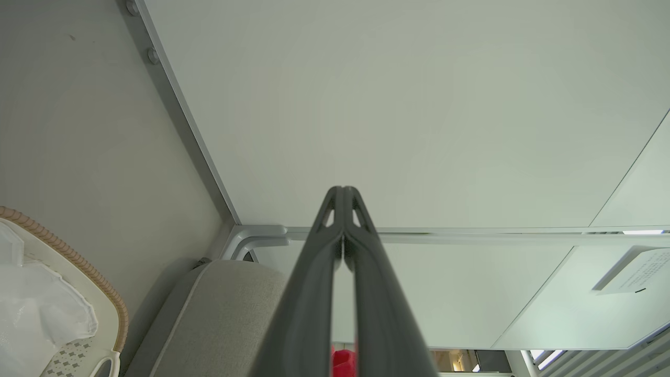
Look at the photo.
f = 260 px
viewer distance to the pale wall panel at pixel x=419, y=105: 57.0 centimeters
farther object (the grey seat at pixel x=230, y=313 | the basket at pixel x=79, y=260): the grey seat
true distance the basket at pixel x=79, y=260 to the pale wall panel at pixel x=419, y=105: 63.5 centimeters
the point at x=238, y=79 camera depth: 56.7 centimeters
nearest pick (the point at x=239, y=37, the point at x=529, y=226): the point at x=239, y=37
the point at x=616, y=263 depth estimate: 84.4 centimeters
depth of the point at x=179, y=209: 69.3 centimeters
measured depth of the point at x=431, y=310: 112.6 centimeters
